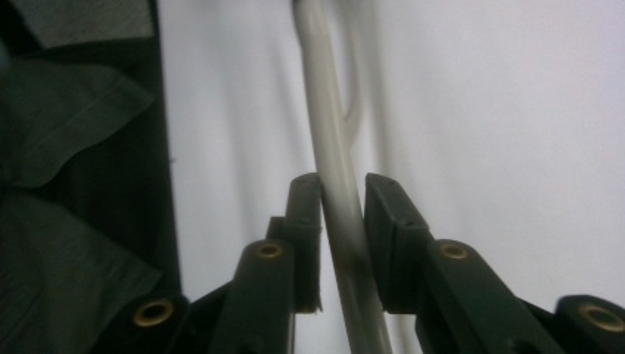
spatial distance the surface at 112,186 to the surface at 373,306 (inches): 10.6
the surface at 431,180/the surface at 373,306 farther from lens: surface at 431,180
lens-to-surface at 112,186 distance (inches): 10.9
depth to the surface at 30,78 (inches): 11.9
3D distance between the surface at 431,180 and the surface at 622,223 (inches): 5.5
